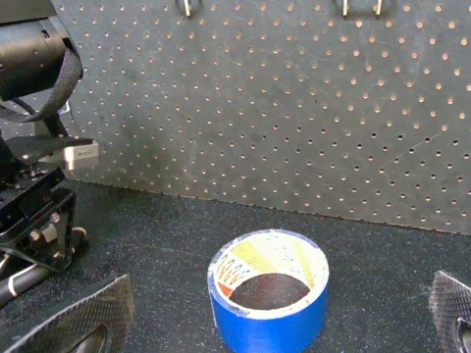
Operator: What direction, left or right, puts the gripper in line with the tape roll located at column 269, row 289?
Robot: Left
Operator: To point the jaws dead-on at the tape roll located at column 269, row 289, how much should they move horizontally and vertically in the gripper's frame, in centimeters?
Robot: Left 1.4cm, then down 15.0cm
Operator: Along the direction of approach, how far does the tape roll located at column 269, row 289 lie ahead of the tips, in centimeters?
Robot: Approximately 13.3cm
